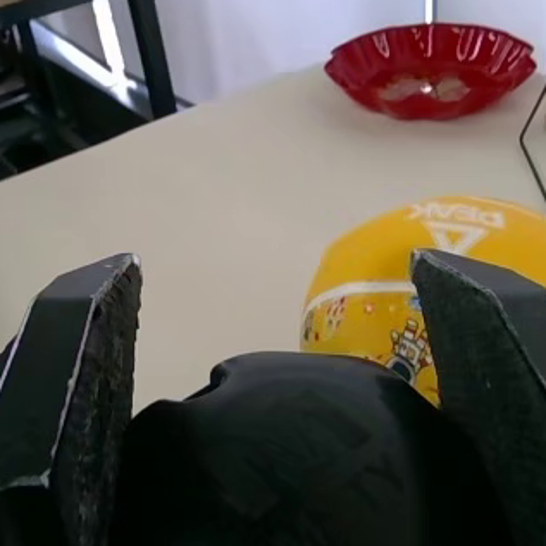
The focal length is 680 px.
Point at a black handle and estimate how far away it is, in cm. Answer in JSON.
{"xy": [295, 498], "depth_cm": 6.7}
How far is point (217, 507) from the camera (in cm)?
6.7
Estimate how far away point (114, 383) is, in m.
0.080
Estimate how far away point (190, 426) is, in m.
0.078
